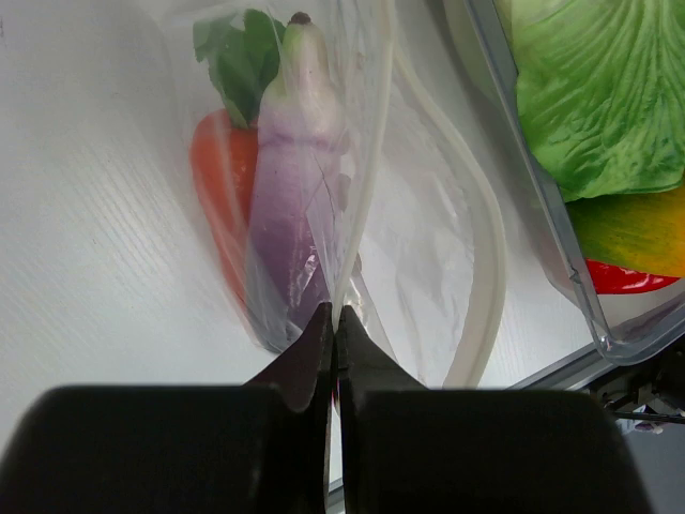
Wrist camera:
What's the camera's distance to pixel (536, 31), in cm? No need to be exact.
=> 18 centimetres
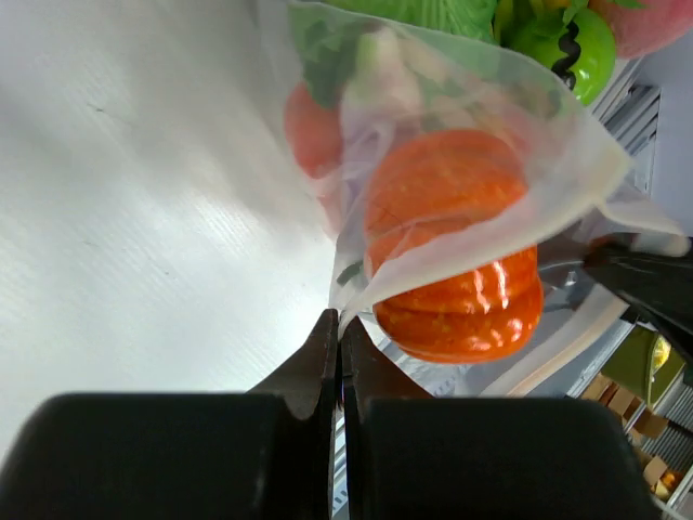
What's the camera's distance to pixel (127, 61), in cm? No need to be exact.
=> 23 centimetres
